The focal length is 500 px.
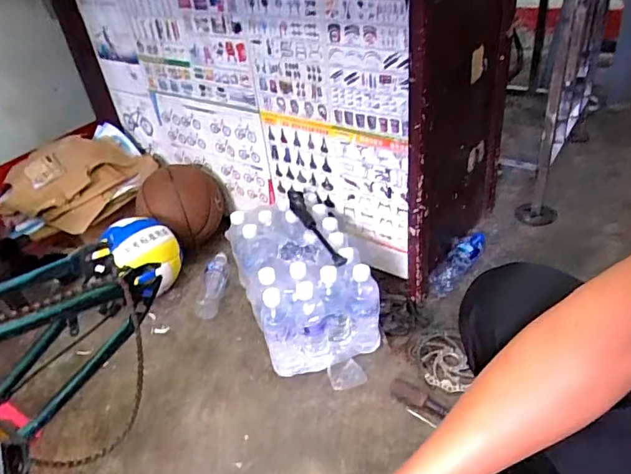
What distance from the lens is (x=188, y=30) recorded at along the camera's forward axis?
1168 millimetres

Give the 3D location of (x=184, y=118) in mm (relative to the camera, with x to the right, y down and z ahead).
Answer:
(-359, -323, 1366)

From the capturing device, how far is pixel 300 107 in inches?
43.58

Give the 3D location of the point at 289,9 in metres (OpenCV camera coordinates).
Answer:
(-0.051, -0.445, 0.974)

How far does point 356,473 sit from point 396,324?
0.35 m

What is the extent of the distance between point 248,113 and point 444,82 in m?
0.49

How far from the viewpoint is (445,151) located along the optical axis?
3.548ft

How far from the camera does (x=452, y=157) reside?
111.8cm

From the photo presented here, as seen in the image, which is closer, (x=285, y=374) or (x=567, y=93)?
(x=285, y=374)

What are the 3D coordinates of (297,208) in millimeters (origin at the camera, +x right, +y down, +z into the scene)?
(-43, -66, 1162)

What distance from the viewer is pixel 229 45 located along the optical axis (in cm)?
113.0

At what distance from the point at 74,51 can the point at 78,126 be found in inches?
9.34

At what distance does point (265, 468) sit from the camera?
867 mm

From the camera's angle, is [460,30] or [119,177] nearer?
[460,30]

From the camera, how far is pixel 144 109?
57.67 inches

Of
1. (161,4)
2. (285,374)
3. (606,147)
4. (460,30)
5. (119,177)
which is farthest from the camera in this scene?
(606,147)

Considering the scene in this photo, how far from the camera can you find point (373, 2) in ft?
2.85

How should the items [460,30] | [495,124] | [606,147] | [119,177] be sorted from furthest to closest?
1. [606,147]
2. [119,177]
3. [495,124]
4. [460,30]

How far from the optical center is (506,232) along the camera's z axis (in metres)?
1.38

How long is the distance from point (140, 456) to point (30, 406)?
32.9cm

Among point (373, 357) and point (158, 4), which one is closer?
point (373, 357)

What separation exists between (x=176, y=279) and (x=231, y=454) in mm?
554

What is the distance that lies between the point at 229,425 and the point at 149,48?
3.103 ft
